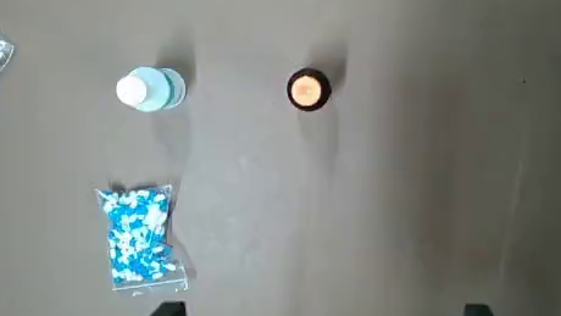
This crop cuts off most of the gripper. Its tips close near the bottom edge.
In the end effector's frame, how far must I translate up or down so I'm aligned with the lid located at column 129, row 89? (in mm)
Move 78 mm up.
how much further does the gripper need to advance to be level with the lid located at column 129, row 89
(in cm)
30.6 cm along the approach axis.
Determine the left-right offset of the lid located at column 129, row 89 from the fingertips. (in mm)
212 mm to the left.
